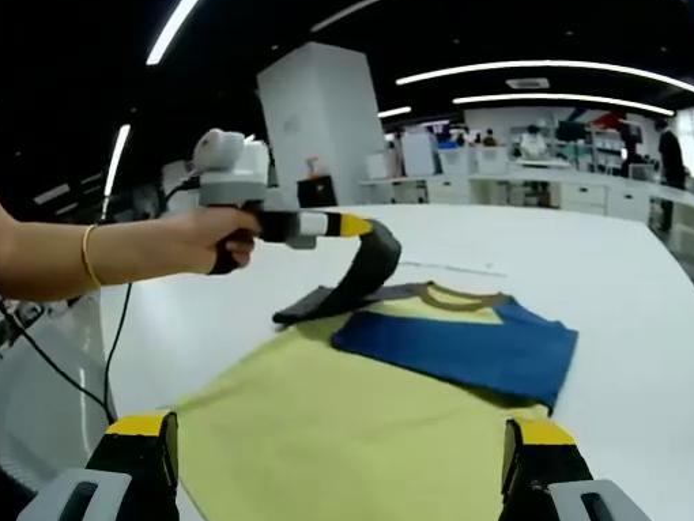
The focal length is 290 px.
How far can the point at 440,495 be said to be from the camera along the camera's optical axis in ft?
0.48

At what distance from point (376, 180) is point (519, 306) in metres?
2.57

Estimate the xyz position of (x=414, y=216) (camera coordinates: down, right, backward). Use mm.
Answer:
(-151, 230, -964)

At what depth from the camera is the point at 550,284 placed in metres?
0.39

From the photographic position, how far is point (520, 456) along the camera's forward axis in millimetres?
63

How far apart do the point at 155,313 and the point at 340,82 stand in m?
3.26

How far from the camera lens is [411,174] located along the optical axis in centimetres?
254.2

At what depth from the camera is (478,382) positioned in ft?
0.77

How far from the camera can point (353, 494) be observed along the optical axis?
0.16 metres

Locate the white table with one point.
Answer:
(618, 276)

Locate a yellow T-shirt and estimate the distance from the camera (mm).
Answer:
(332, 446), 208 mm

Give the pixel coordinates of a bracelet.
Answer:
(85, 256)

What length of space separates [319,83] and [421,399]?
3.22 metres

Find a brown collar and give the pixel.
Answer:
(461,298)

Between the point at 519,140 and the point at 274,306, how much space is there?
6.23m

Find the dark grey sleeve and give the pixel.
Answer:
(346, 287)

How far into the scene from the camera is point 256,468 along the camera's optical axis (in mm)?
191

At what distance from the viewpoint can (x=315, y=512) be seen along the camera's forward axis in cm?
14.9

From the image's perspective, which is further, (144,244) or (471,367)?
(471,367)

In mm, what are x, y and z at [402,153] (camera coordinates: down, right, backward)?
(-1030, 527, -2591)

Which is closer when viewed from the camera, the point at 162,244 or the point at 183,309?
the point at 162,244

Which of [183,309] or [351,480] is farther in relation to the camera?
[183,309]
